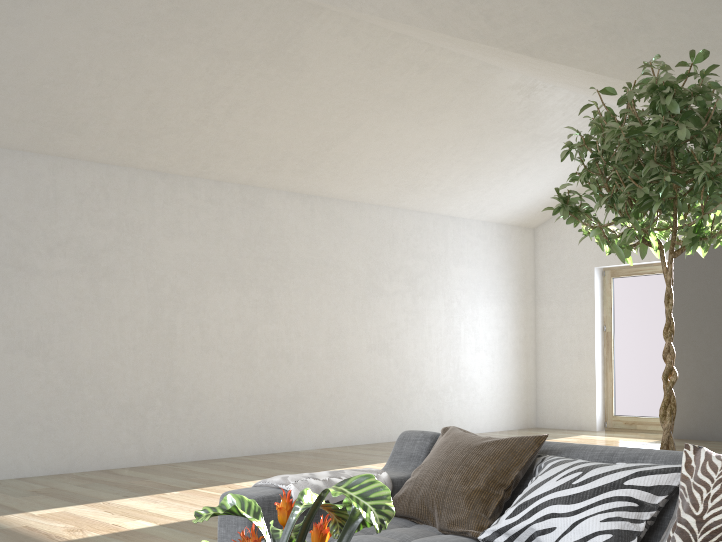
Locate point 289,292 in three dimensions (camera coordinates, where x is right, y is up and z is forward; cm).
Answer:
(-76, -24, 952)

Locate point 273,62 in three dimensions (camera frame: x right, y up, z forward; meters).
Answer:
(-0.71, 1.71, 7.55)

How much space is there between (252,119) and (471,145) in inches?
103

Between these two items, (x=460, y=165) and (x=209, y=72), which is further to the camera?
(x=460, y=165)

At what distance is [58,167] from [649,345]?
7236 millimetres

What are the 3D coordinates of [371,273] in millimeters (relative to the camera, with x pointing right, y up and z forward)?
(125, -34, 10304)

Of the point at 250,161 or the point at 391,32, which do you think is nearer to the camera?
the point at 391,32

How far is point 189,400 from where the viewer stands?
864cm

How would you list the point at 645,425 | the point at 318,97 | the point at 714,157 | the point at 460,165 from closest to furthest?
the point at 714,157 < the point at 318,97 < the point at 460,165 < the point at 645,425

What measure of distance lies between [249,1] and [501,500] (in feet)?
16.5

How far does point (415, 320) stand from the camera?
10705 millimetres

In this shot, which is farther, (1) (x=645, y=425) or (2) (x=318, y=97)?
(1) (x=645, y=425)

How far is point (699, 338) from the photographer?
10.0m

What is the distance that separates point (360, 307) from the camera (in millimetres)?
10155

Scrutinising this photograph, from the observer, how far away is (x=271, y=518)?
111 inches

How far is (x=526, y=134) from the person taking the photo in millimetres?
9763

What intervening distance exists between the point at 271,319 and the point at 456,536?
265 inches

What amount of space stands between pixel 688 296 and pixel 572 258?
6.53 feet

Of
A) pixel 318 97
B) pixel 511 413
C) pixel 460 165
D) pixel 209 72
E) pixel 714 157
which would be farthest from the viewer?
pixel 511 413

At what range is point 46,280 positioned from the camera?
7858mm

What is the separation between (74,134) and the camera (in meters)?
7.80

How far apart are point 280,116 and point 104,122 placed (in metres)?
1.53

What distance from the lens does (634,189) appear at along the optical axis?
9.63 ft
